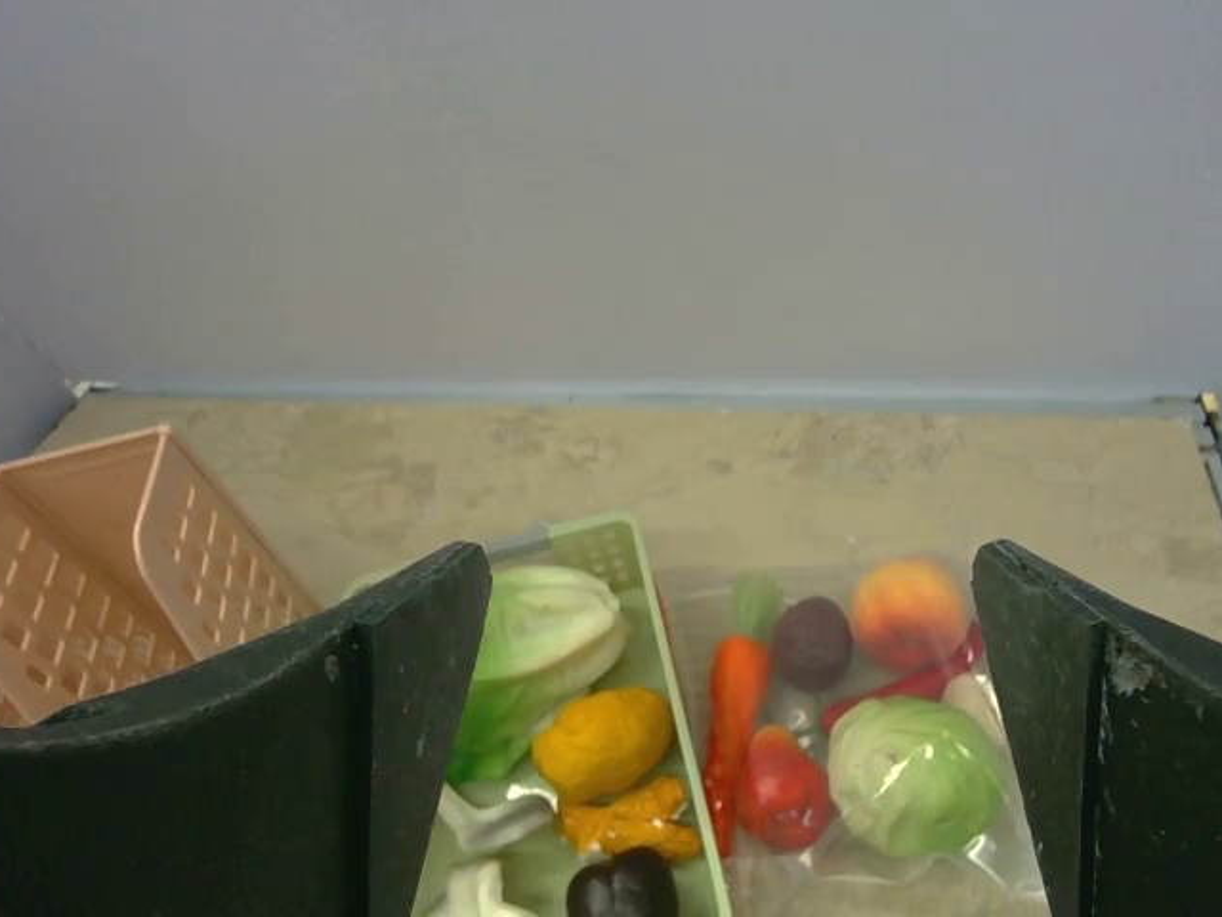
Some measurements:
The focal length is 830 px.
Query: If the red chili located at (955, 667) were moved halfway toward the carrot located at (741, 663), would it then be right of the carrot in the camera's view?
A. no B. yes
Result: B
Query: Pushed sideways the long way to the frame's border, which border does the pale-green cabbage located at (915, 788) hit, left or right?
A. left B. right
Result: A
Query: To push the pale-green cabbage off the nearer of the photo's left and right edges, which side of it do I poke, left or right?
A. right B. left
Result: B
Query: For someone standing across from the camera and looking straight back at it, is the carrot to the left or right of the red chili located at (955, 667)?
A. right B. left
Result: A
